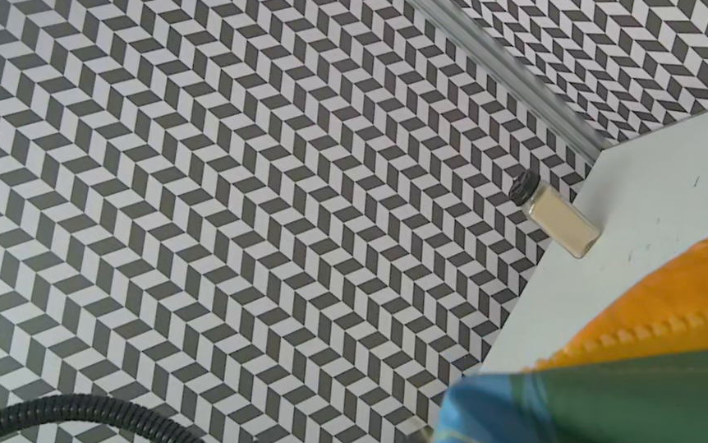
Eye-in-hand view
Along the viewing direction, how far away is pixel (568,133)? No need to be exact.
82 centimetres
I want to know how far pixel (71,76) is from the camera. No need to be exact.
70 centimetres
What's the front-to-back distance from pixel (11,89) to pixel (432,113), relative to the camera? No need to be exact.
11 centimetres
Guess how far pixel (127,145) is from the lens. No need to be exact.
70 centimetres
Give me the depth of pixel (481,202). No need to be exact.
81 centimetres
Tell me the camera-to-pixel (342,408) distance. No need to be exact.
75 centimetres
